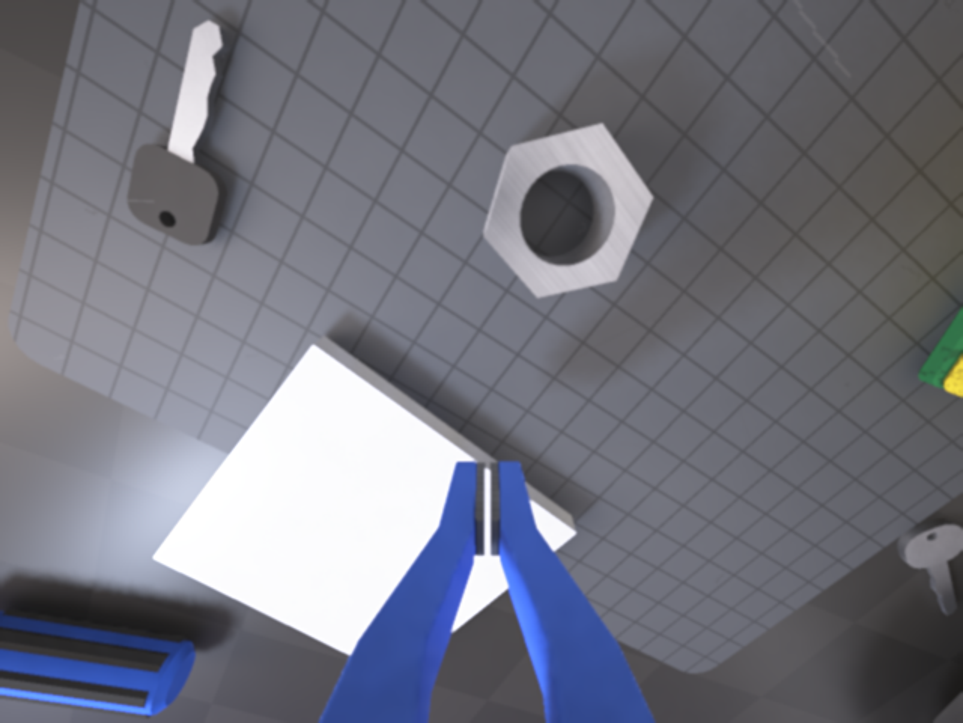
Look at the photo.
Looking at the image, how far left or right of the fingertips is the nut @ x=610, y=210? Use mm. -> About 27 millimeters right, I think.
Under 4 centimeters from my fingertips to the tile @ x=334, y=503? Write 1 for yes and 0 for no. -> 0
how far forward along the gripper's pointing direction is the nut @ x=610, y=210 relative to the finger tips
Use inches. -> It's 0.4 inches.
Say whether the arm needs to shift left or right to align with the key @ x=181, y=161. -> Hmm, left.
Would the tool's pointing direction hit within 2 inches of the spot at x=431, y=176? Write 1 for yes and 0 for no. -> 0
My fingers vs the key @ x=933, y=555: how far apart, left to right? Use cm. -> 16.5 centimeters right.
